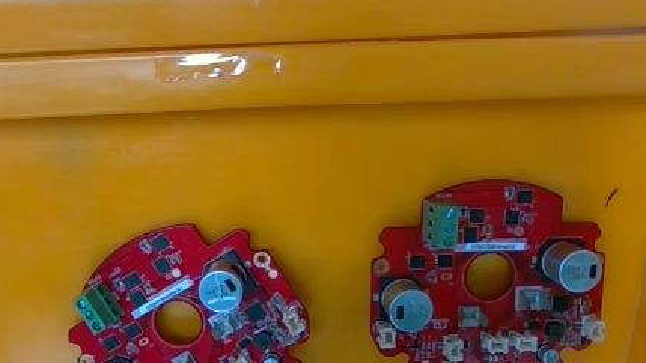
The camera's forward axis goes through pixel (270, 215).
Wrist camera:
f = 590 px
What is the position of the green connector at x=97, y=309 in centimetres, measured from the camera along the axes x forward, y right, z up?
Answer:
(22.2, -6.5, -3.5)
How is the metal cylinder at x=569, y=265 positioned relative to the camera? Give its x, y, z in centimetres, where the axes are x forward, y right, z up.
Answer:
(21.1, 10.7, -1.8)
